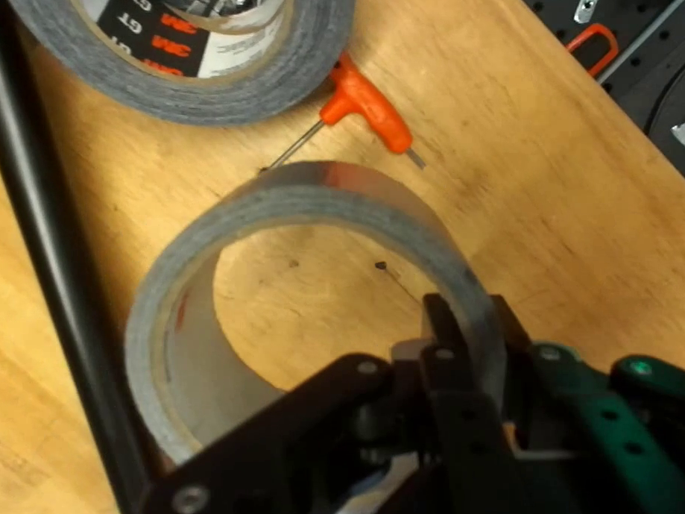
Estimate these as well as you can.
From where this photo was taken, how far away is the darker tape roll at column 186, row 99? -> About 24.4 centimeters.
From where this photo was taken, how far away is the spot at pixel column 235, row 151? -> About 29.3 centimeters.
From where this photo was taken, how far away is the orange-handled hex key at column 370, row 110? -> About 26.9 centimeters.
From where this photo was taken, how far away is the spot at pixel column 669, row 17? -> About 36.6 centimeters.
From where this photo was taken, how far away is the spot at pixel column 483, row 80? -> About 27.1 centimeters.
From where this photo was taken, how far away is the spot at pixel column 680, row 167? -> About 39.9 centimeters.
